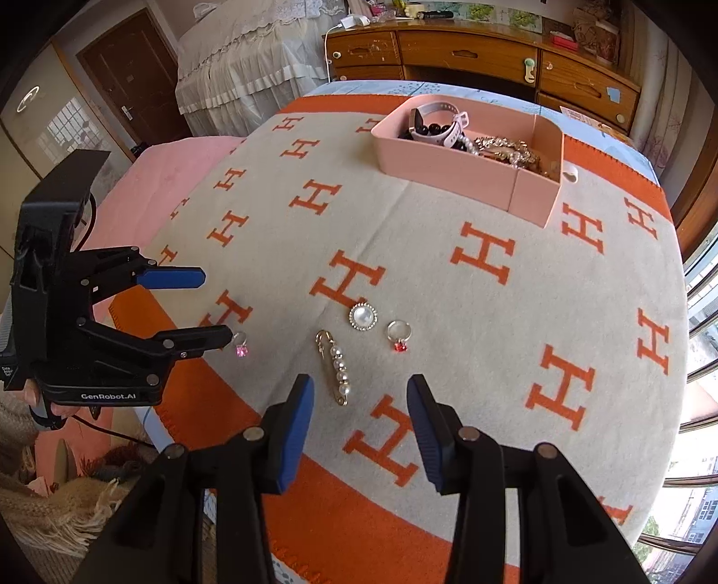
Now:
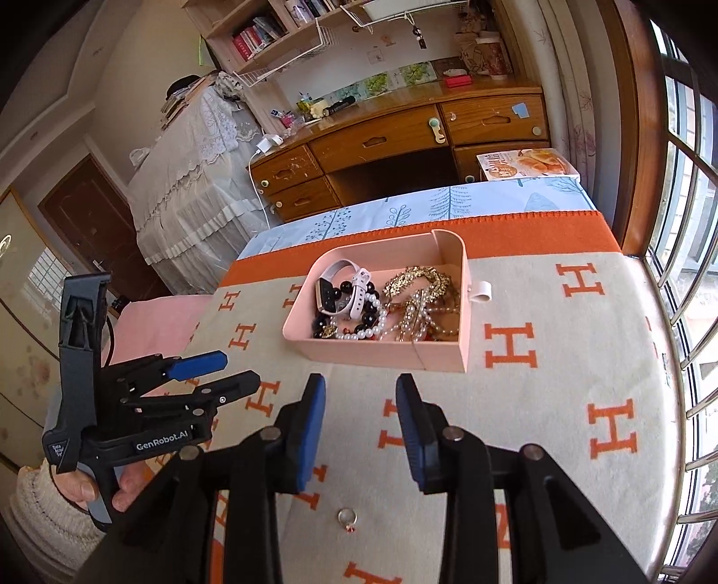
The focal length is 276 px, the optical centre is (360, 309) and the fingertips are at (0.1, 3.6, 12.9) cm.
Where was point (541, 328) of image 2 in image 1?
[608, 229]
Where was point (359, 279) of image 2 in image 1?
[459, 118]
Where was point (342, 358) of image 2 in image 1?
[422, 176]
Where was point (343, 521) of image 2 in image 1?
[392, 335]
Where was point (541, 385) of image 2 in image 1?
[605, 269]
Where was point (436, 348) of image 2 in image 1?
[537, 182]
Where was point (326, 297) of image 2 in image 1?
[418, 124]
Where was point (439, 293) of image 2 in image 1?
[530, 161]
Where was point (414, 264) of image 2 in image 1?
[504, 136]
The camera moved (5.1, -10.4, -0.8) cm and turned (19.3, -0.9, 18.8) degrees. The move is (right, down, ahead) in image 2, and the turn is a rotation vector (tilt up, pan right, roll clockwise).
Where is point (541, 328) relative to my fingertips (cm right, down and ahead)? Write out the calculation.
In image 1: (608, 229)
Lens distortion: too large to triangulate
Estimated depth ≈ 20.5 cm
Right of the camera ≈ 16.1 cm
Down from the camera ≈ 1.6 cm
Offset = (right, down, depth) − fingertips = (16.1, 1.6, 20.5) − (0.1, 3.6, 12.9) = (16.0, -2.0, 7.6) cm
Would the fingertips close on that exact spot? no
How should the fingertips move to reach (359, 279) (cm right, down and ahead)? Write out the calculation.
In image 1: (459, 118)
Lens distortion: too large to triangulate
Estimated depth ≈ 28.1 cm
Right of the camera = (x − centre x) × depth ÷ focal length = (359 − 360) × 28.1 ÷ 276 = -0.1 cm
Down from the camera = (y − centre y) × depth ÷ focal length = (279 − 309) × 28.1 ÷ 276 = -3.1 cm
Offset = (right, down, depth) − fingertips = (-0.1, -3.1, 28.1) − (0.1, 3.6, 12.9) = (-0.2, -6.7, 15.2) cm
Would the fingertips close on that exact spot? no
